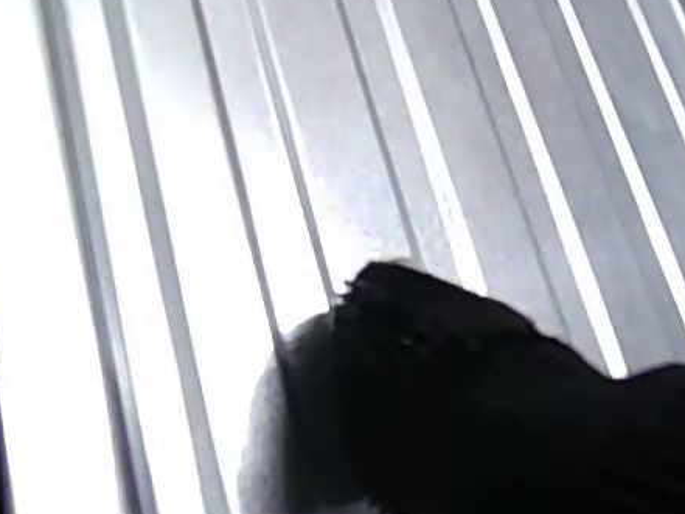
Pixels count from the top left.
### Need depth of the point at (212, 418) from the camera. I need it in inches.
4.0in.

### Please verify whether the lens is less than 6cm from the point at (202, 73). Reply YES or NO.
NO.

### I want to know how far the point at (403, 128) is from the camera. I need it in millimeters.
146mm.

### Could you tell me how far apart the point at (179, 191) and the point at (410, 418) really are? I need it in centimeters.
4.5cm.

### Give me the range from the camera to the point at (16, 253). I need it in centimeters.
9.6cm.

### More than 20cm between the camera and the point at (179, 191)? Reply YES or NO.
NO.

